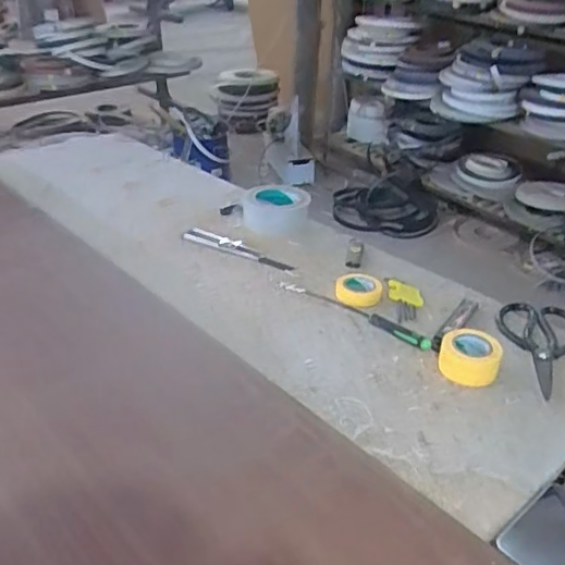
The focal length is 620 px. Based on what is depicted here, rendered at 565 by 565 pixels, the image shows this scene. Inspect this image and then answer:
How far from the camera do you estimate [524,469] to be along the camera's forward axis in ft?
1.958

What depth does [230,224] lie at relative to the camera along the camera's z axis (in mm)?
1070

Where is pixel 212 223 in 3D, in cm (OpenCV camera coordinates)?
(-12.1, -10.1, 107.6)

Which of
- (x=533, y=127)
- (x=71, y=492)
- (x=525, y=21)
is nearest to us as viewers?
(x=71, y=492)

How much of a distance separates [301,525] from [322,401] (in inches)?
7.25

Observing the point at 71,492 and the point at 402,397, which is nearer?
the point at 71,492

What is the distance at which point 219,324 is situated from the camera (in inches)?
31.44

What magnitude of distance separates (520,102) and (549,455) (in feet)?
7.683

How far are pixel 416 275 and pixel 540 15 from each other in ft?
6.319

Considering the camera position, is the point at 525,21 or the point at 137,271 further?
the point at 525,21

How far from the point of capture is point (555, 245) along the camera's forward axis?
2.744m

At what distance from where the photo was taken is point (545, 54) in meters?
2.405

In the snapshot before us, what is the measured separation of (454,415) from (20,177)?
86.5 centimetres

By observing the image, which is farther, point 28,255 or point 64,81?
point 64,81

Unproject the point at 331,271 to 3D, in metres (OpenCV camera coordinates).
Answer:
(0.072, -0.016, 0.929)

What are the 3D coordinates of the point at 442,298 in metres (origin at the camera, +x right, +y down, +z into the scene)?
(0.214, 0.022, 0.841)

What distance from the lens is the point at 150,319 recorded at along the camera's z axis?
77.6cm

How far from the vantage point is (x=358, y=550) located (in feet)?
1.623

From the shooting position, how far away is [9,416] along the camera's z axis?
631 millimetres

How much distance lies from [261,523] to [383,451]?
0.514ft

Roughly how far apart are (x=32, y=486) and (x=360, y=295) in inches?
19.02

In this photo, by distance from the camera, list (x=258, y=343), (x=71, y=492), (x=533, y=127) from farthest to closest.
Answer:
(x=533, y=127)
(x=258, y=343)
(x=71, y=492)

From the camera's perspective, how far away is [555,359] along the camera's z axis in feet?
2.449
